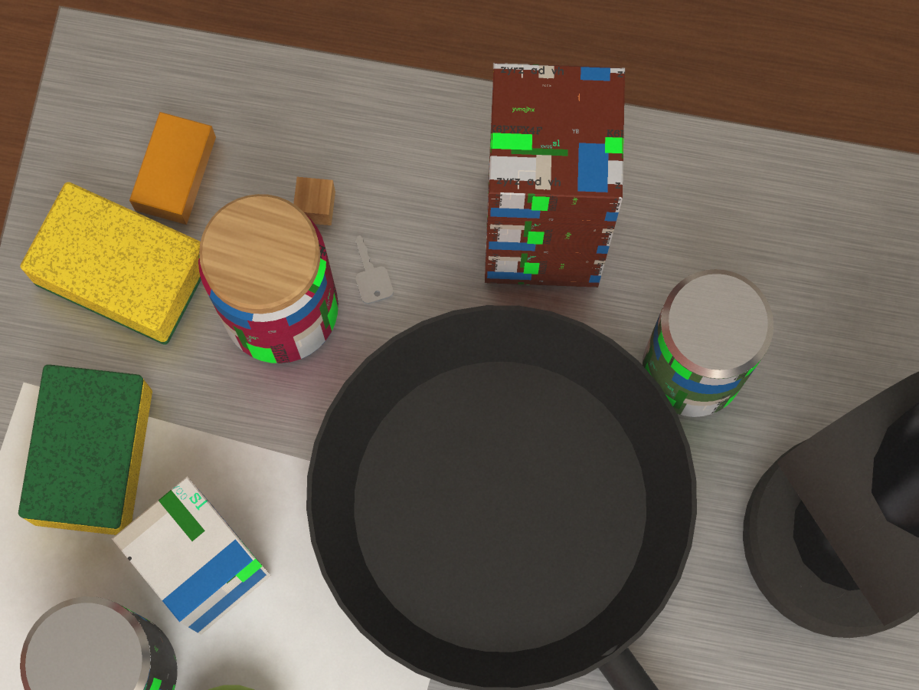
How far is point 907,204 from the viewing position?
1.21m

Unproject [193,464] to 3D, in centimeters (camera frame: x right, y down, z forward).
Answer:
(-17.0, 7.7, 116.8)

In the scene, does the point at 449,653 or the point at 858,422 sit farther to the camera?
the point at 449,653

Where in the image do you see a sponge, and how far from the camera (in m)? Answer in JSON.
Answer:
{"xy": [115, 263], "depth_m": 1.158}

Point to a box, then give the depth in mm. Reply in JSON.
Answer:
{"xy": [172, 168], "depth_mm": 1191}

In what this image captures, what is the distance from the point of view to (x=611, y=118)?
102.6 cm

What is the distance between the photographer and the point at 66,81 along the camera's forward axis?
4.036 ft

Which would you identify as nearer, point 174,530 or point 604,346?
point 174,530

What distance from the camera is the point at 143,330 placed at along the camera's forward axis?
116.6cm

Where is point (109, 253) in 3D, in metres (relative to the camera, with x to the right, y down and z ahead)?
(-0.223, -0.058, 1.159)

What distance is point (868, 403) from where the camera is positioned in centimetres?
95.8

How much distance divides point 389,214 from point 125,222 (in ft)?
0.57

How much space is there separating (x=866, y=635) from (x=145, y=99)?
58.7cm

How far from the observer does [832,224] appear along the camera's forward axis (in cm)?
120.6

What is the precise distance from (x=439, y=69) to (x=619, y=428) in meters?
1.06

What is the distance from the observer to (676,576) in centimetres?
110.6

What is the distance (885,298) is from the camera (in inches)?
47.01

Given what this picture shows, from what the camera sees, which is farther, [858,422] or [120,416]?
[120,416]

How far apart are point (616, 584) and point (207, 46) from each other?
17.84 inches
